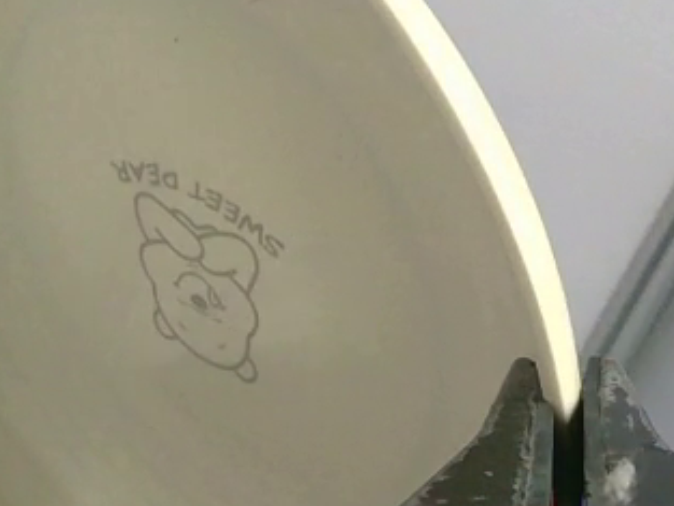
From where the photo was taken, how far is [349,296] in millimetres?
172

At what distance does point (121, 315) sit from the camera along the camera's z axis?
0.710 ft

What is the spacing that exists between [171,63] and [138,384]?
8.0cm

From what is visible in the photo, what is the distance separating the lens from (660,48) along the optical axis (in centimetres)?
48.8

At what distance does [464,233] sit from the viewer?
0.146 metres

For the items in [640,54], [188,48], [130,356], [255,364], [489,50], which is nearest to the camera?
[188,48]

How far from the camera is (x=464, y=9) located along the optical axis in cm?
43.8

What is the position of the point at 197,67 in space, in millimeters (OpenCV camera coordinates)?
(-23, -32, 172)

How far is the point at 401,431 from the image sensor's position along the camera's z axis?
17.7 centimetres

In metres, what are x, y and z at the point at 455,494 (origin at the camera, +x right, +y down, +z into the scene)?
(0.011, 0.023, 0.089)

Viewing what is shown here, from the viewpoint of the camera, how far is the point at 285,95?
0.532 ft

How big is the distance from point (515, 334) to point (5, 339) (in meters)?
0.143

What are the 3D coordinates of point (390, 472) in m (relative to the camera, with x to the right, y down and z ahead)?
(0.011, 0.043, 0.183)

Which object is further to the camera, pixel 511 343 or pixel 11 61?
pixel 11 61

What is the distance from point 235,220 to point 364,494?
0.060m

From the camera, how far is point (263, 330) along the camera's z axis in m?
0.190

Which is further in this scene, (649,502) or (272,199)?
(272,199)

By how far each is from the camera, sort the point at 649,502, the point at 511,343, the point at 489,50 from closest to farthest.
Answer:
the point at 649,502, the point at 511,343, the point at 489,50

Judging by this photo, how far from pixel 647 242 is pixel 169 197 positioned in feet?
1.448

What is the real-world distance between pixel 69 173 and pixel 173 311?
3.4 centimetres

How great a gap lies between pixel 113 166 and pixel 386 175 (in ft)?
0.216

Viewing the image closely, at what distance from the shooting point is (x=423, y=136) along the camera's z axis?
143 millimetres

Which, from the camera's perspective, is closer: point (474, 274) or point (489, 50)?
point (474, 274)
